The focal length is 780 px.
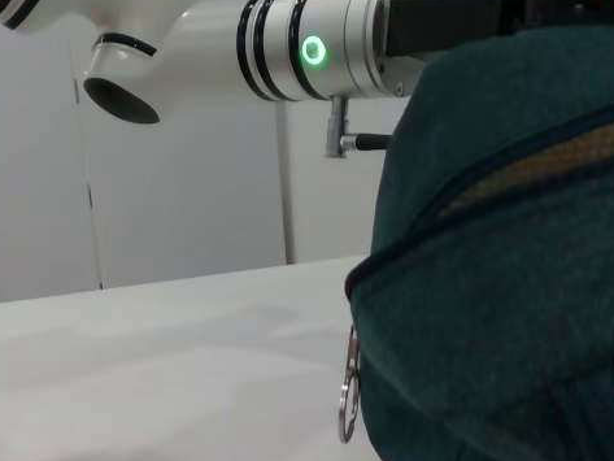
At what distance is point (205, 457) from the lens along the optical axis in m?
0.389

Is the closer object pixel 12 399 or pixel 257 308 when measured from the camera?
pixel 12 399

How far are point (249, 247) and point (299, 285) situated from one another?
2.376 ft

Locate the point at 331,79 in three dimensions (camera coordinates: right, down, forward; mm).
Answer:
(11, -69, 361)

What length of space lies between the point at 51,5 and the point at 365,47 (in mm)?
194

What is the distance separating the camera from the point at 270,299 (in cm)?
67.1

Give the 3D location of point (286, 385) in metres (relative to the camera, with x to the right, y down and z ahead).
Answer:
(-0.013, 0.095, 0.482)

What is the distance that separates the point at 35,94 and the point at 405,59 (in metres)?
1.098

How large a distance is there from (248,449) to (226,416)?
0.045 metres

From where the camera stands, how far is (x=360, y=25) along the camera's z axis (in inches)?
13.27

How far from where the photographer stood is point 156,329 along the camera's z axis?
0.596 meters

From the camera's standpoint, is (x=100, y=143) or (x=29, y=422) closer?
(x=29, y=422)

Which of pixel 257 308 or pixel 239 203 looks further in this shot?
pixel 239 203

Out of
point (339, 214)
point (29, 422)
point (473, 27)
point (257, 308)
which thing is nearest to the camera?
point (473, 27)

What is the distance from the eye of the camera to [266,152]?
141.2cm

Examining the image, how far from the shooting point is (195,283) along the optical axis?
72.9cm

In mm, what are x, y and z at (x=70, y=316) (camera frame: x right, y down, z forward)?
(-190, 69, 629)

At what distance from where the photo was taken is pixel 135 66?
17.31 inches

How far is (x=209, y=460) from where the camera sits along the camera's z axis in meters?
0.386

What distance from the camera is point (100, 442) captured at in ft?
1.340

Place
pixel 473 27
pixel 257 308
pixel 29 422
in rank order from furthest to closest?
pixel 257 308 > pixel 29 422 > pixel 473 27

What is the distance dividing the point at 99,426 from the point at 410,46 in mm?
260

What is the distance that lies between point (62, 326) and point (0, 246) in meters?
0.813
